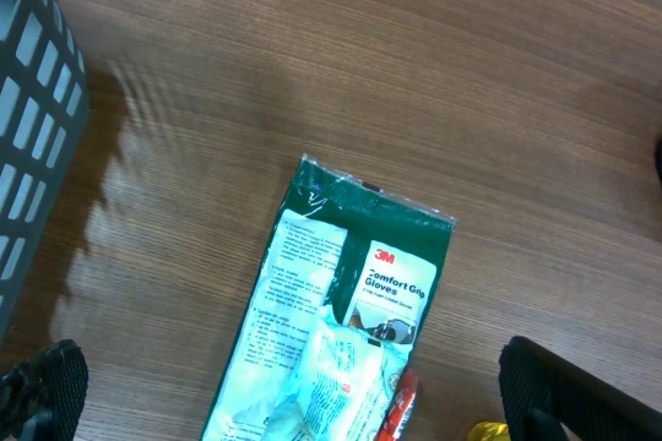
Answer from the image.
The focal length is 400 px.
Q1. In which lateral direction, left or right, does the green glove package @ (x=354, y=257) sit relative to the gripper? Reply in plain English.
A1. Compared with the jaws, the green glove package @ (x=354, y=257) is off to the right.

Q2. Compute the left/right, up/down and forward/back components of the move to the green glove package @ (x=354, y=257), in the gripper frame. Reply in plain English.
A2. The TCP reaches the green glove package @ (x=354, y=257) after a tool-frame translation of 4.6 cm to the right, 8.5 cm down and 18.7 cm forward.

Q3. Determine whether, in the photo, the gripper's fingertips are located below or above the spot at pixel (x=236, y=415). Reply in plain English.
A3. In the photo, the gripper's fingertips are above the spot at pixel (x=236, y=415).

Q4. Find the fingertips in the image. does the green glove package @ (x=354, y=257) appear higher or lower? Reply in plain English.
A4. The green glove package @ (x=354, y=257) is higher in the image.

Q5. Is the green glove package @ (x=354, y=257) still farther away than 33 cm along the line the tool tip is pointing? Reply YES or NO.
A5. NO.

